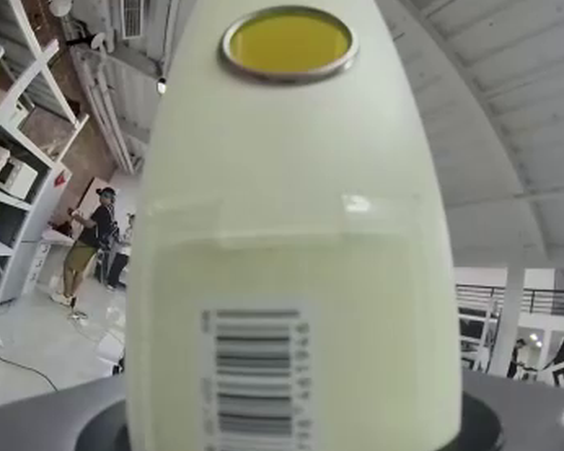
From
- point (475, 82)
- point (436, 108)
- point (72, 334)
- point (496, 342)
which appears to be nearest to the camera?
point (475, 82)

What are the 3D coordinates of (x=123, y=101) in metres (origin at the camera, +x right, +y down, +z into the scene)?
(-2.494, -1.963, 3.269)

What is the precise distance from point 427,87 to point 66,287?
178.66 inches

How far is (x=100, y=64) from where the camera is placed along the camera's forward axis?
6.373 ft

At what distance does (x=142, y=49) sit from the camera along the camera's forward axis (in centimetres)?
213.5

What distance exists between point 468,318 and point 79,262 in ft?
17.40

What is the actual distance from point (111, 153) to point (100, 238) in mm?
2595

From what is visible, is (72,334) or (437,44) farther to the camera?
(72,334)

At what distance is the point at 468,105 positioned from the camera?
4.338 feet

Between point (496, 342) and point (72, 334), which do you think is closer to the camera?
point (72, 334)

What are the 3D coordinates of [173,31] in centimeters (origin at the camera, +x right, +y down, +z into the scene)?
(-98.3, -176.1, 180.0)

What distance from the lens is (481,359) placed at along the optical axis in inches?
98.13

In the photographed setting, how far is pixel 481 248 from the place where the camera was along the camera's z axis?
3.24 m

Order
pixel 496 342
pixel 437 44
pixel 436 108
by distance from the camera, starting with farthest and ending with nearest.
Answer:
pixel 496 342 → pixel 436 108 → pixel 437 44

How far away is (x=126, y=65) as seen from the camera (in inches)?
85.32

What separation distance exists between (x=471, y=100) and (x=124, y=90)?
404.0 centimetres

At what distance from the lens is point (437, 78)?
57.11 inches

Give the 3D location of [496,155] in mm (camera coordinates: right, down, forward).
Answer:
(1701, -579, 1540)

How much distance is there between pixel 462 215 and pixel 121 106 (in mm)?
5353

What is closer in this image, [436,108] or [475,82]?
[475,82]

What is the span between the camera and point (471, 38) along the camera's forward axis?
1.06 m

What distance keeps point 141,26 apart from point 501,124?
303.4cm

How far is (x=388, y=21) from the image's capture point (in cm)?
123.0
